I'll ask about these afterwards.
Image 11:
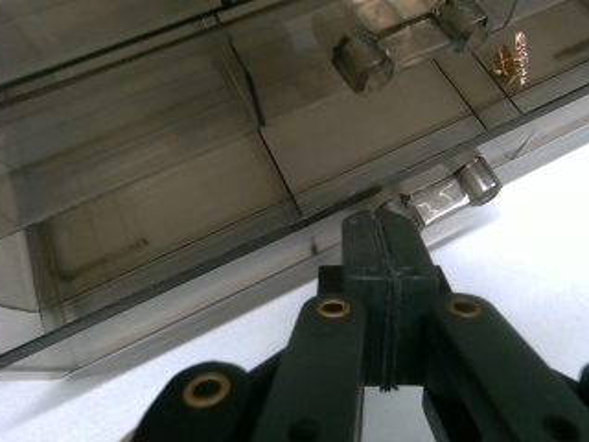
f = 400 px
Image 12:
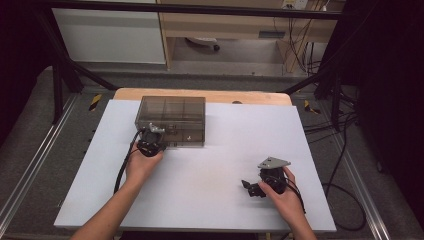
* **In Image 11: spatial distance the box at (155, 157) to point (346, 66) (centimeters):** 4.6
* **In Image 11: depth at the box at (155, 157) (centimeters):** 9.1
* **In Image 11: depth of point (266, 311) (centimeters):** 12.0
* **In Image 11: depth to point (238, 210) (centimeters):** 13.0
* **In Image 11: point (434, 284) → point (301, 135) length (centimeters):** 8.0
